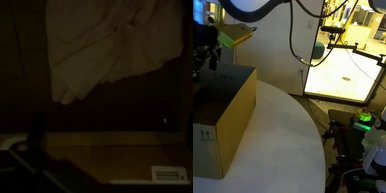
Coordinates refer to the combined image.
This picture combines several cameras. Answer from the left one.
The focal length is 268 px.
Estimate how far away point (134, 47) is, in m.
0.443
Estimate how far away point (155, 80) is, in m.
0.508
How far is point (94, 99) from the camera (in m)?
0.540
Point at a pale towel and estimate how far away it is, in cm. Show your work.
Location: (113, 31)
Endpoints: (47, 30), (182, 22)
Size in the image = √((182 - 47)² + (30 - 22)²) = 135 px
Actual size ≈ 21.7 cm
Distance = focal length · actual size / size in the image = 268 · 21.7 / 135 = 43.1 cm
